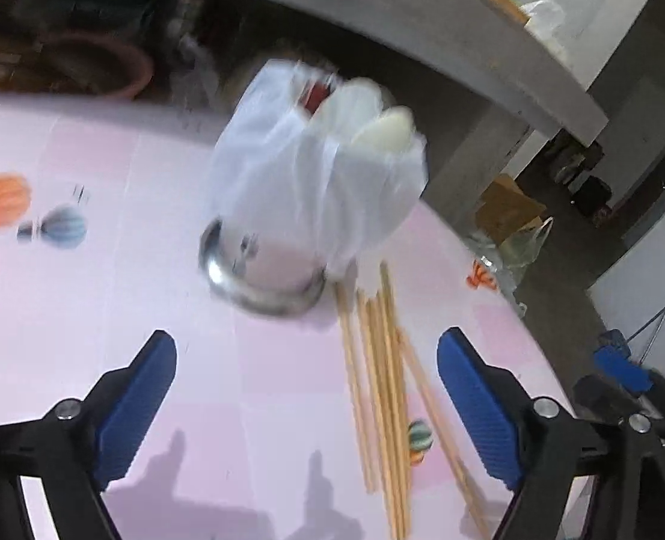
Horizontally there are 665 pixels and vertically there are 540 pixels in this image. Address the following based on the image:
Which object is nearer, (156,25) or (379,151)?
(379,151)

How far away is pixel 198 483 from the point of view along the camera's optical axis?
0.20 m

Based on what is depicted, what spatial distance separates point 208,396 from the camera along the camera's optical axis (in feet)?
0.78

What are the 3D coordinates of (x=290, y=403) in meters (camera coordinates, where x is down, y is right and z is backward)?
(0.101, -0.031, -0.265)

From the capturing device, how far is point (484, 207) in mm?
980

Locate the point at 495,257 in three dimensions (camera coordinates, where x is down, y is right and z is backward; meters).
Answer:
(-0.023, 0.382, -0.806)

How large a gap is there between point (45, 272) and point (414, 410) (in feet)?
1.08

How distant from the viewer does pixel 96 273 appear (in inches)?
9.56

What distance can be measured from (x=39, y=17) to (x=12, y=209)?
1.598 feet

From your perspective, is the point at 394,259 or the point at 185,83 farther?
the point at 185,83

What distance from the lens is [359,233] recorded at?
0.23 metres

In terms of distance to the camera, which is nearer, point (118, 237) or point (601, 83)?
point (118, 237)

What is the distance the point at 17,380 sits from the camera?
166 millimetres

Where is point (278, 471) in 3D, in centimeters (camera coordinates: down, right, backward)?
(14.1, -3.5, -22.8)

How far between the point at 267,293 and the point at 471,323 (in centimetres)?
26.5

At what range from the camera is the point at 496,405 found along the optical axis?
8.3 centimetres

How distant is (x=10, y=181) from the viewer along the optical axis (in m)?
0.23

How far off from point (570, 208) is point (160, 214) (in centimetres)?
430.5

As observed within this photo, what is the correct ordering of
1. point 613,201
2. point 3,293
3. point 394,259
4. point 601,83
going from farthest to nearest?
point 613,201, point 601,83, point 394,259, point 3,293

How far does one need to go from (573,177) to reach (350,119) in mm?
4753

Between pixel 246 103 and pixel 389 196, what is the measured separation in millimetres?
103

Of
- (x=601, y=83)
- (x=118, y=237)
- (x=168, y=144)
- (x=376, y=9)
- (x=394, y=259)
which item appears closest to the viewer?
(x=118, y=237)

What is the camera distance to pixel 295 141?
0.19m
